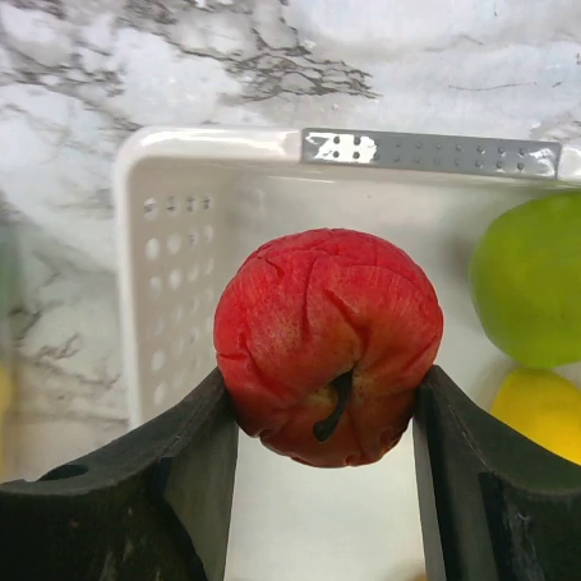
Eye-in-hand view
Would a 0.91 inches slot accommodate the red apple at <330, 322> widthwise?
No
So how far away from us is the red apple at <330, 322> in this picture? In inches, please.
4.5 inches
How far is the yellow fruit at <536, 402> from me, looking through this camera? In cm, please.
22.0 centimetres
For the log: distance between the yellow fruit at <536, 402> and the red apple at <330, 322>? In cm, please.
14.0 centimetres
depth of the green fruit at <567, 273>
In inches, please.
6.4 inches
